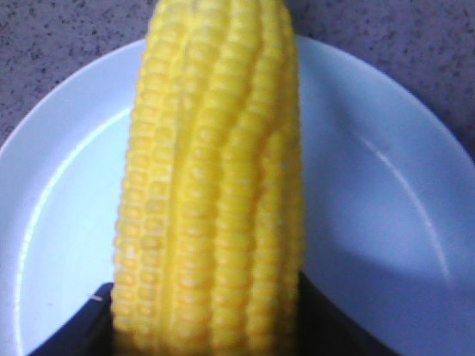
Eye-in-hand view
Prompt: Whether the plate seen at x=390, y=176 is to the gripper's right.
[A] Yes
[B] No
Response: [A] Yes

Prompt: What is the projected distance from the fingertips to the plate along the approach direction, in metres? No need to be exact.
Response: 0.03 metres.

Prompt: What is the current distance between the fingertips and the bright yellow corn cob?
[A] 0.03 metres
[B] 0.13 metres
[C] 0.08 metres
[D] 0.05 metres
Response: [A] 0.03 metres

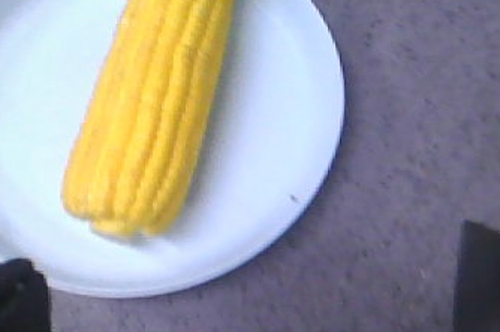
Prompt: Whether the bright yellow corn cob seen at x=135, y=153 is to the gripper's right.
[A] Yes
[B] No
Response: [B] No

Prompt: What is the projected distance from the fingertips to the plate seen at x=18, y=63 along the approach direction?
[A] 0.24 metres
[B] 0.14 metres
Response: [A] 0.24 metres

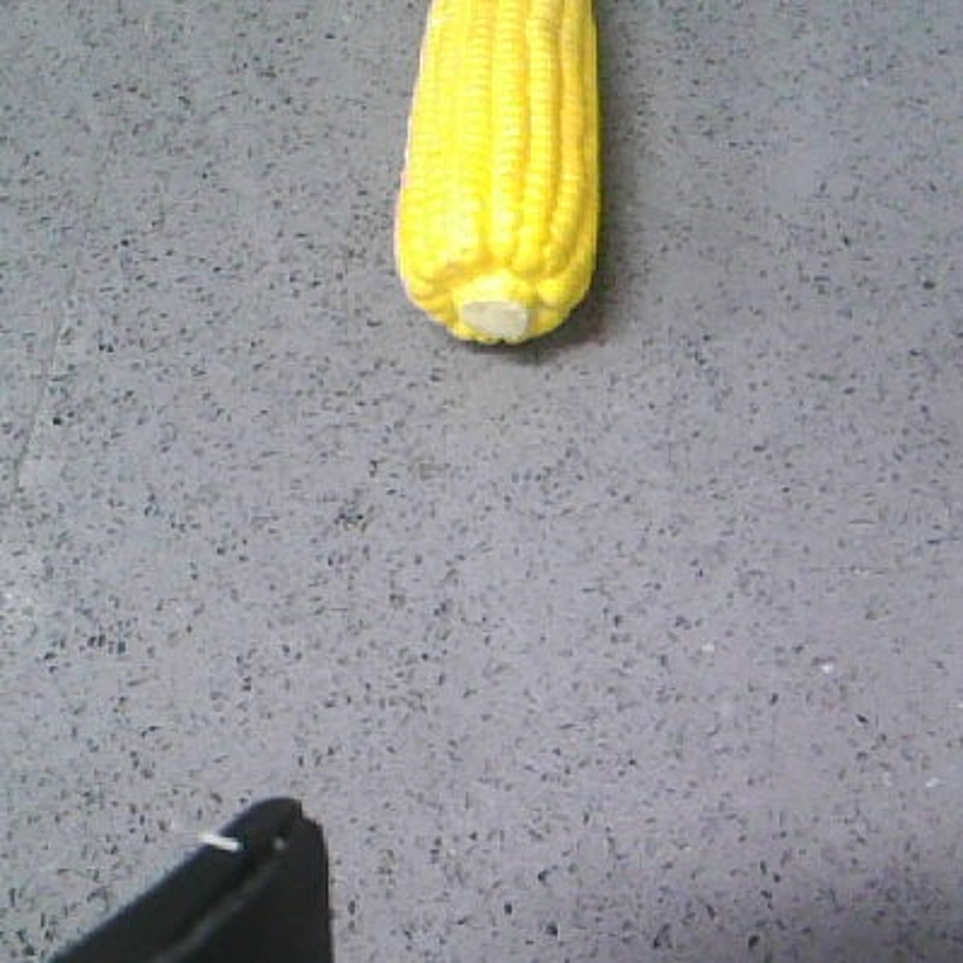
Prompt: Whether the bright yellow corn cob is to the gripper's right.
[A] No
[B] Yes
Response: [A] No

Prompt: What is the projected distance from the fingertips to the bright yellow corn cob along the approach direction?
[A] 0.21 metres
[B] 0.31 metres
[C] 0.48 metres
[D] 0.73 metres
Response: [A] 0.21 metres

